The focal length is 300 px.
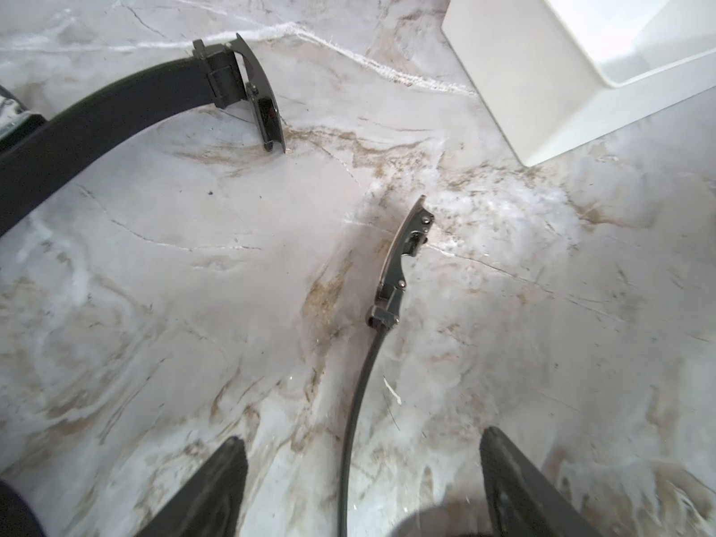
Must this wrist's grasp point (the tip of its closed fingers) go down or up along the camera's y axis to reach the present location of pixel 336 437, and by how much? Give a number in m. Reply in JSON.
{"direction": "down", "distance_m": 0.044}

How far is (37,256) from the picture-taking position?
187 mm

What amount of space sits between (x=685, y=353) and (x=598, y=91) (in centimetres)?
19.5

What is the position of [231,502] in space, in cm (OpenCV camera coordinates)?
(-3.7, 6.3, 8.4)

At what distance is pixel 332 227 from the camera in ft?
0.71

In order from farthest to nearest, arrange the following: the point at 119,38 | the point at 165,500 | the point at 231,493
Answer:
1. the point at 119,38
2. the point at 165,500
3. the point at 231,493

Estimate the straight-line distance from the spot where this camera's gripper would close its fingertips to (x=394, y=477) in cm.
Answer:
11.2

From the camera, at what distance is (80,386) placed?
0.17m

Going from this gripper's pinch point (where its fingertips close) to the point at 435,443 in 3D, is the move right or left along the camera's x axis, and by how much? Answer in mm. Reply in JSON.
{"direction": "right", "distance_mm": 51}

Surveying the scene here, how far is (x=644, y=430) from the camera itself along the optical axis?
0.21 meters

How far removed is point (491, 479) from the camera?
0.08 meters

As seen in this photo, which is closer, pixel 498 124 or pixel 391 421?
pixel 391 421

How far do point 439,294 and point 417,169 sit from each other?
0.309 ft

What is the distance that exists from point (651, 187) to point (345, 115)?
268mm

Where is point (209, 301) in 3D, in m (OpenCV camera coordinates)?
(-0.096, 0.020, 0.193)

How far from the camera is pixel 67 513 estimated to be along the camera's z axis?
15.6 cm

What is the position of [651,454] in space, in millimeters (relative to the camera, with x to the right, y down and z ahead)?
(202, 120, 206)

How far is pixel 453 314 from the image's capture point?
8.37 inches

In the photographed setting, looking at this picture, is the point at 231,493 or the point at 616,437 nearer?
the point at 231,493

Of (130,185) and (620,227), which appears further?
(620,227)

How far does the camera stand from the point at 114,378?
17.5 cm

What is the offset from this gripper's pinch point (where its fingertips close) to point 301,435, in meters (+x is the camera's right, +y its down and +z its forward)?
(-0.033, 0.042, 0.087)

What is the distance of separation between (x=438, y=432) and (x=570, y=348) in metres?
0.11

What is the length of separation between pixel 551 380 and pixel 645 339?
8.6 cm

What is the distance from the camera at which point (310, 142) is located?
0.764 feet

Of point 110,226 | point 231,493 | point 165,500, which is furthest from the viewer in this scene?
point 110,226

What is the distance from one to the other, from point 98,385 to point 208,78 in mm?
197
